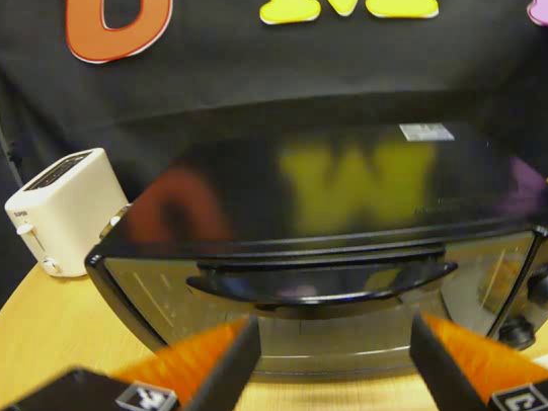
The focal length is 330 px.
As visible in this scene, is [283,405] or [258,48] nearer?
[283,405]

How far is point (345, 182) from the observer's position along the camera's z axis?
0.672ft

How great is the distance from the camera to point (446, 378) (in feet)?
0.283

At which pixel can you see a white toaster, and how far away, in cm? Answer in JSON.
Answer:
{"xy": [65, 210], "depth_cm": 38.6}

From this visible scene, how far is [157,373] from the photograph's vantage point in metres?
0.096

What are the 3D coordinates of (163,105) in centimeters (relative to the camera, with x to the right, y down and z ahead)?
(-22.3, -21.2, 57.9)

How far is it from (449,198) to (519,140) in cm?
58.1

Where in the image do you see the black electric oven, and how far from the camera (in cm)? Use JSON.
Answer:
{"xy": [346, 201], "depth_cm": 18.3}

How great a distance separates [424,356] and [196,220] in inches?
5.90

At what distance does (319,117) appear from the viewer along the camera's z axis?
1.852ft

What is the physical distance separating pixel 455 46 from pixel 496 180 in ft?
1.541

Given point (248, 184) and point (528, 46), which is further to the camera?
point (528, 46)

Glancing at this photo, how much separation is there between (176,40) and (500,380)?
654 mm

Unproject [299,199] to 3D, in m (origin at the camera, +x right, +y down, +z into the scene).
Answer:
(0.015, -0.004, 0.195)

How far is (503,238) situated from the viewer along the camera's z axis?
0.131 m

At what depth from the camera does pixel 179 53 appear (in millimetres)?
524

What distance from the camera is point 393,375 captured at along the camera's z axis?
0.760 ft

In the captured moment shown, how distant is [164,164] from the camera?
643mm

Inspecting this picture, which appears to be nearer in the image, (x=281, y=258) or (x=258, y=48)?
(x=281, y=258)
